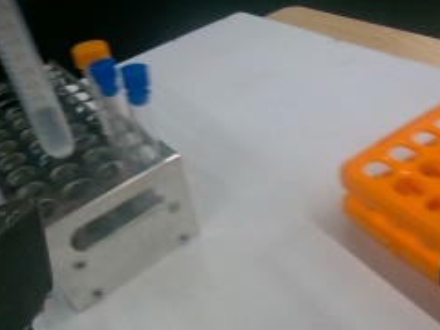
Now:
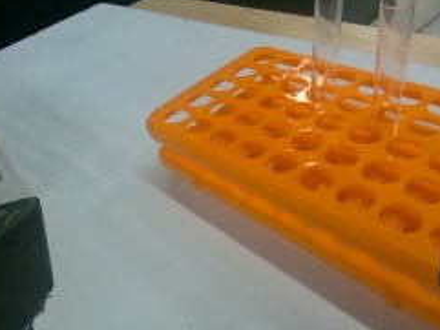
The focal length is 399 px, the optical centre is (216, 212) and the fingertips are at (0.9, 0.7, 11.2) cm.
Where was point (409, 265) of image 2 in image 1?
out of view
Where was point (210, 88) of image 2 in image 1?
[409, 138]
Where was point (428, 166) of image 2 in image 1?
out of view
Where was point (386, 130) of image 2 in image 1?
out of view
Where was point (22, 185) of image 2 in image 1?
[194, 215]
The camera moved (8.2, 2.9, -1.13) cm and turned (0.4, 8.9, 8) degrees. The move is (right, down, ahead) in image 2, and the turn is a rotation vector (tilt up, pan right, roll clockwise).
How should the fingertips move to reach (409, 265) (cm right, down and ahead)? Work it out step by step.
Match in image 1: out of view, so can't triangulate
Depth ~ 16.5 cm
Right of the camera = (x - centre x) * depth / focal length = (409 - 216) * 16.5 / 399 = 8.0 cm
Down from the camera = (y - centre y) * depth / focal length = (265 - 212) * 16.5 / 399 = 2.2 cm
Offset = (right, down, depth) - fingertips = (8.0, 2.2, 16.5) - (0.9, 0.7, 11.2) = (7.1, 1.5, 5.3) cm
Between the fingers? no
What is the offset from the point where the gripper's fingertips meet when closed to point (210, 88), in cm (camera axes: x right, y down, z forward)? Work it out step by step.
Match in image 1: (409, 138)
Lens distortion: small
Without the rotation = (409, 138) rotated by (-0.4, -8.9, -8) degrees = (326, 125)
Shift in x = 326 - 210 = 116 px
Pixels from centre = 326 - 216 = 110 px
Depth = (focal length * move right - pixels from centre * move ahead) / shift = (399 * 8.2 - 110 * (-1.13)) / 116 = (3271.8 - (-124.3)) / 116 = 3396.1 / 116 = 29.3 cm
Right of the camera = (x - centre x) * depth / focal length = (210 - 216) * 29.3 / 399 = -0.4 cm
Down from the camera = (y - centre y) * depth / focal length = (88 - 212) * 29.3 / 399 = -9.1 cm
Offset = (right, down, depth) - fingertips = (-0.4, -9.1, 29.3) - (0.9, 0.7, 11.2) = (-1.3, -9.8, 18.1) cm
Between the fingers? no
